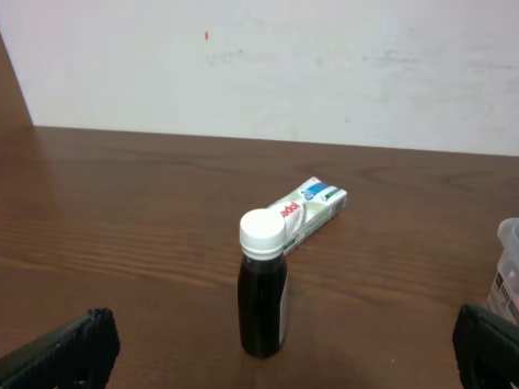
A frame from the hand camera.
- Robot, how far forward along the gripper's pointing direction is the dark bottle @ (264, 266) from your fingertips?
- around 4.7 inches
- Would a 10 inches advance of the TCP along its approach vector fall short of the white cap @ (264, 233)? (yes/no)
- no
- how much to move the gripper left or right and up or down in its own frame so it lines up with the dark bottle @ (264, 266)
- left: 0.3 inches, down: 2.8 inches
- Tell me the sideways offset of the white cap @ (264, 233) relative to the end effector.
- left: 0.3 inches
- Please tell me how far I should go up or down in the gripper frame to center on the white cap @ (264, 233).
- down: 1.9 inches
